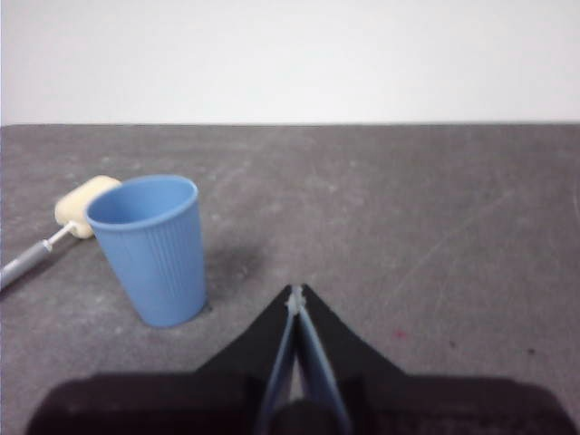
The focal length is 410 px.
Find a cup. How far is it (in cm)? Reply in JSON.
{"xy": [152, 247], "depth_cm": 26.3}
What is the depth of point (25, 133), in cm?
86.0
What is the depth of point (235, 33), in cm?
72.3
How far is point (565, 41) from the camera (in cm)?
62.1
